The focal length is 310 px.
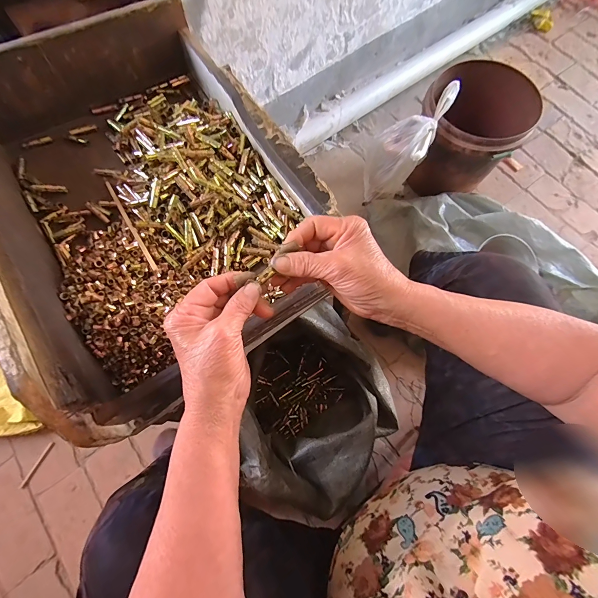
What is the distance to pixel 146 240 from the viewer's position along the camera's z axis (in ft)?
1.330

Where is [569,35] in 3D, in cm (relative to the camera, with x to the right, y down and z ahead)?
(91.5, -89.3, 106.1)

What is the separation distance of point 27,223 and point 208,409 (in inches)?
14.37

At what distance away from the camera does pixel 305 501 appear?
0.477 meters

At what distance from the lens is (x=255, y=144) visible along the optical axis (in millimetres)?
456

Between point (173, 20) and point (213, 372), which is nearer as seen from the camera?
point (213, 372)

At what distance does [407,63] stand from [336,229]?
40.76 inches

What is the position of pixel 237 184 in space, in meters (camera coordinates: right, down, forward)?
(-0.088, -0.164, 0.447)

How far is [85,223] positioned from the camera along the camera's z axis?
1.444 ft

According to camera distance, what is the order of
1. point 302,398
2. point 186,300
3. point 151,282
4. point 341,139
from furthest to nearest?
1. point 341,139
2. point 302,398
3. point 151,282
4. point 186,300

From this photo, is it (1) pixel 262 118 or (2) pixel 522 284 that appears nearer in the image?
(2) pixel 522 284

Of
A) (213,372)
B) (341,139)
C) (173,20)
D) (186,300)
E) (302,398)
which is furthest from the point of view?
(341,139)

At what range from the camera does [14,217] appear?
36.8cm

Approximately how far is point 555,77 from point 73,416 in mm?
1568

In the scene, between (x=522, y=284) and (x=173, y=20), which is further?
(x=173, y=20)

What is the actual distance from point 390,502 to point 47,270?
47.9 cm

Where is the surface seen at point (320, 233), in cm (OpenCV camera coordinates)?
(2.0, -6.2, 29.4)

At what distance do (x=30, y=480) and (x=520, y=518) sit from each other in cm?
92.7

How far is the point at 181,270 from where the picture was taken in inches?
16.04

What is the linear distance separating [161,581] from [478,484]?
11.51 inches

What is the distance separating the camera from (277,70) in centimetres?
75.9

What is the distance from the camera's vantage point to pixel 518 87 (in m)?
0.730

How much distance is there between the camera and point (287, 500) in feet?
1.548
